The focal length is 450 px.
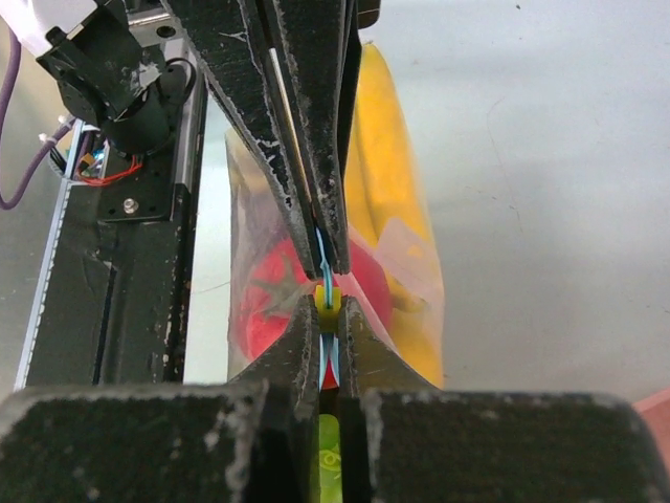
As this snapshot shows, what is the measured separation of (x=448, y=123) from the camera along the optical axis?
18.82 inches

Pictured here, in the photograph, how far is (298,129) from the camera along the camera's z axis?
10.9cm

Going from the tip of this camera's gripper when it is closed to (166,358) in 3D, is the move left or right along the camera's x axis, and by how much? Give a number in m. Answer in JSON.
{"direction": "left", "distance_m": 0.143}

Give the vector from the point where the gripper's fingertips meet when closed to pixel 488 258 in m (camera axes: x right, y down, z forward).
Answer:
(0.142, -0.012, 0.264)

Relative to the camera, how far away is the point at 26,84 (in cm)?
51.8

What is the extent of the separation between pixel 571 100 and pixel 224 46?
1.617 feet

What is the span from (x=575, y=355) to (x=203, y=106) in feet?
1.464

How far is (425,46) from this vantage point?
526 millimetres

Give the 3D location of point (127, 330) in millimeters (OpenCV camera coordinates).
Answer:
(-182, 69, 393)

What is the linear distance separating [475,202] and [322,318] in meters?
0.349

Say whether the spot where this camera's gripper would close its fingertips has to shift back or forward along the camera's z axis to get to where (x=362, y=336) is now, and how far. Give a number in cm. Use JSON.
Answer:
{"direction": "back", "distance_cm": 4.4}

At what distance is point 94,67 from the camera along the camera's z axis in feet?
1.138

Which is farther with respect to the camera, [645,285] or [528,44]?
[528,44]

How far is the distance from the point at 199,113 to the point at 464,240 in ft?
1.027

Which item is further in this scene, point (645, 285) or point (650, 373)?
point (645, 285)

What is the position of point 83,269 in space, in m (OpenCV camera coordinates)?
(-0.234, 0.017, 0.416)

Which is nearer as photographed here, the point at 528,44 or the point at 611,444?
the point at 611,444

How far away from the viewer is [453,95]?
49.3 cm

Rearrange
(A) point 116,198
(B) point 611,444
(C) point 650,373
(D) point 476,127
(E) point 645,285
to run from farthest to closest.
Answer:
(D) point 476,127 → (A) point 116,198 → (E) point 645,285 → (C) point 650,373 → (B) point 611,444

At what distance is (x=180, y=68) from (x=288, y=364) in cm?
49.3

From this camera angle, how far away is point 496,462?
32 mm

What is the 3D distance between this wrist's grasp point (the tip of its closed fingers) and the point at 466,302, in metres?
0.275

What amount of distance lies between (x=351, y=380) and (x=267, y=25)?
0.078 metres

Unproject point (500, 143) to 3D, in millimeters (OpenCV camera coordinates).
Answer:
(172, -112, 465)

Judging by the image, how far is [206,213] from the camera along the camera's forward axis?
445mm

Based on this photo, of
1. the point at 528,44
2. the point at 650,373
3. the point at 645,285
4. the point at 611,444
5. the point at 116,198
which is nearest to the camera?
the point at 611,444

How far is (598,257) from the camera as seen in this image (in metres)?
0.411
